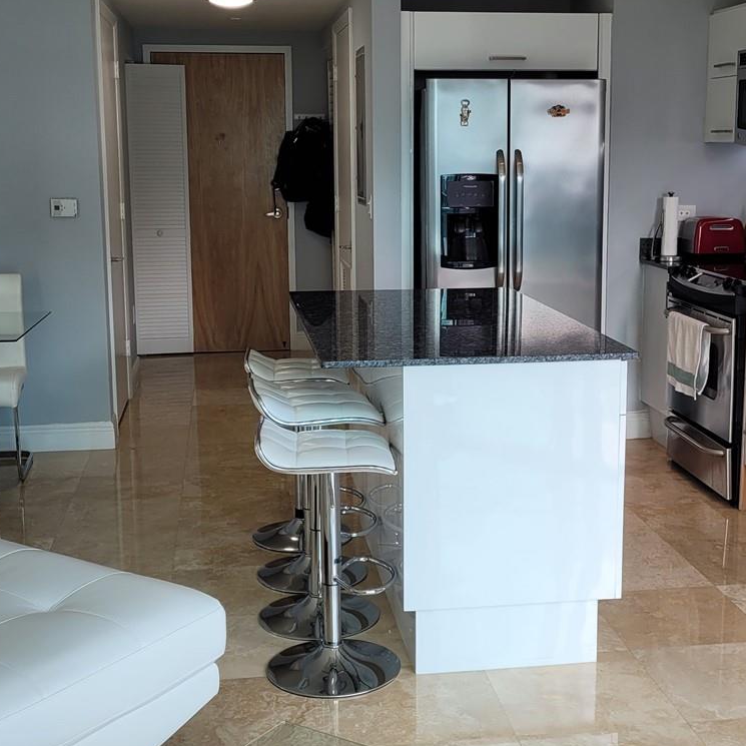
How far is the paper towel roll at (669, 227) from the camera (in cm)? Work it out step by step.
Edges: (670, 192), (669, 263)
Actual span ≈ 33.1 cm
Span in pixels = √((670 - 669)² + (263 - 192)²) = 71 px
Focal length ≈ 1200 px
Depth = focal length · actual span / span in pixels = 1200 · 33.1 / 71 = 559.4 cm
